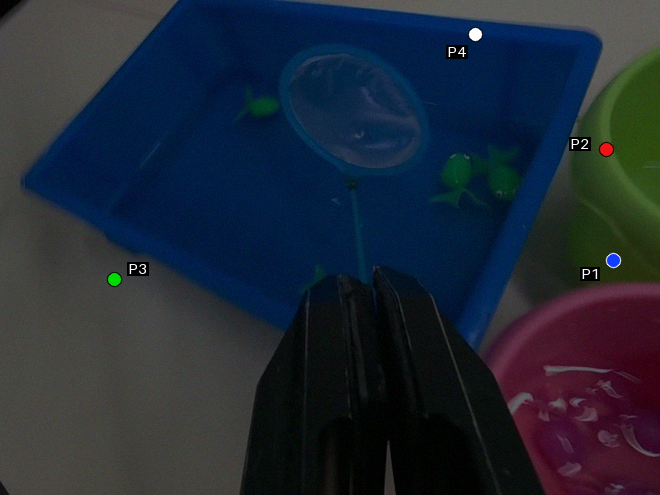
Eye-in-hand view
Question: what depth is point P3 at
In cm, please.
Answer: 28.8

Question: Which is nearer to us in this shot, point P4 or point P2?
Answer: point P2

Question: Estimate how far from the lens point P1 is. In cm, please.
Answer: 17.0

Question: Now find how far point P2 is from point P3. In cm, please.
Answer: 30.0

